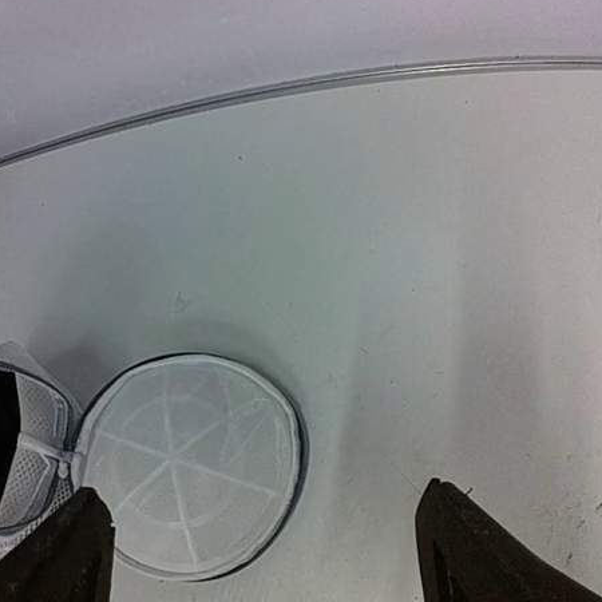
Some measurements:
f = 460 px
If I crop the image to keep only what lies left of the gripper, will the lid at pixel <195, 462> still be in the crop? yes
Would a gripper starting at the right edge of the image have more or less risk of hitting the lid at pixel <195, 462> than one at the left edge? less
